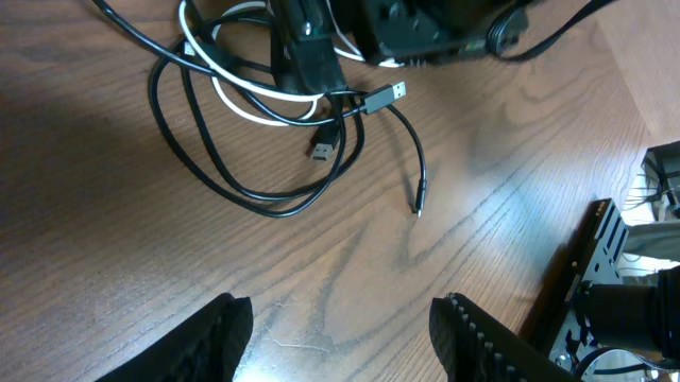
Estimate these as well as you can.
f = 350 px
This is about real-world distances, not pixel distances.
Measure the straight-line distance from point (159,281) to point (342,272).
4.7 inches
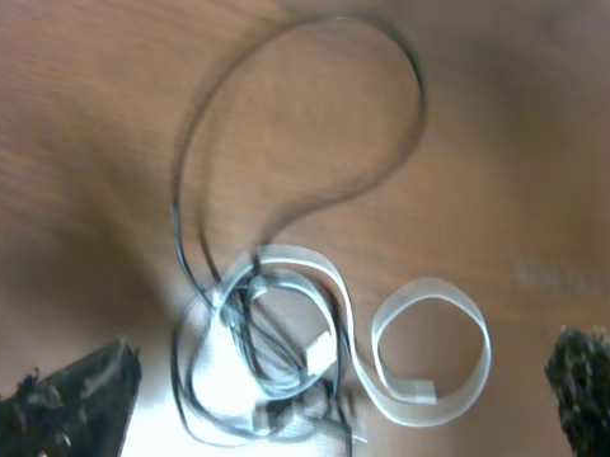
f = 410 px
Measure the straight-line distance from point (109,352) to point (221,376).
11.2 inches
